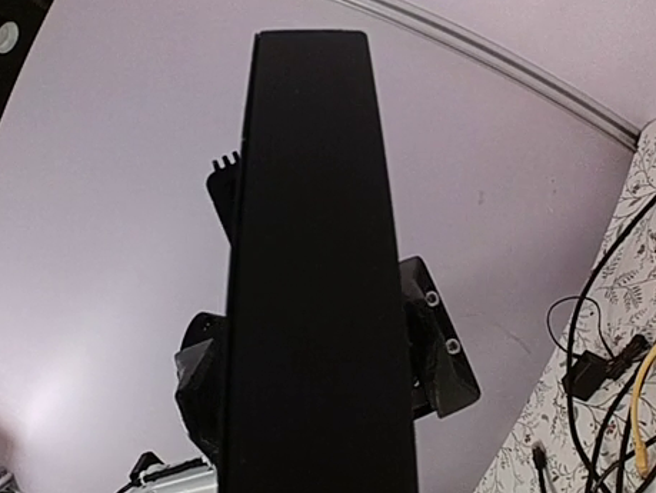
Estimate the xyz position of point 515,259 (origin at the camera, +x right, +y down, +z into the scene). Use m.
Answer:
(0.270, 0.017, 0.668)

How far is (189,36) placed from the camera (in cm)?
65.1

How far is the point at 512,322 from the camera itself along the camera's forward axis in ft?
2.213

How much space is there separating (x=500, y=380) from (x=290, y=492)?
0.701 metres

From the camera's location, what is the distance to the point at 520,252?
0.667 metres

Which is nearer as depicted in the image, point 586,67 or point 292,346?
point 292,346

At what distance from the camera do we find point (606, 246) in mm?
591

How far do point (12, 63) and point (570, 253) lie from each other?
2964 millimetres

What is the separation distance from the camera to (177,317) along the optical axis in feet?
2.242

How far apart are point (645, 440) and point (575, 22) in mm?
450

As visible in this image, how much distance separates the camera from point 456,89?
2.138 ft

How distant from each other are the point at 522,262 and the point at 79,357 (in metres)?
0.695

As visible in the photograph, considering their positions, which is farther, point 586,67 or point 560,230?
point 560,230

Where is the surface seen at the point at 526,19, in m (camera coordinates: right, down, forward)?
(0.245, -0.281, 0.524)

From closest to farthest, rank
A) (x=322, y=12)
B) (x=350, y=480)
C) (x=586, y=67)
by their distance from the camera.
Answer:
(x=350, y=480) < (x=586, y=67) < (x=322, y=12)

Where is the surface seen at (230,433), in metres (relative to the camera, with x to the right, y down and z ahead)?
(-0.013, 0.024, 0.059)

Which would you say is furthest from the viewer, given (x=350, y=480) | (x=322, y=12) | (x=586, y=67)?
(x=322, y=12)

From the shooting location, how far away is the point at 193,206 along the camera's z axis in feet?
2.200

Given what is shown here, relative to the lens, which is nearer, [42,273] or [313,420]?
[313,420]

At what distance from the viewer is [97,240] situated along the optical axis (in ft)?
2.221

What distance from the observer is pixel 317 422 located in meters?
0.061

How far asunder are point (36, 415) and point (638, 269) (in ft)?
3.065

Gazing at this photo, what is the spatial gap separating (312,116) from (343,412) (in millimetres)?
53
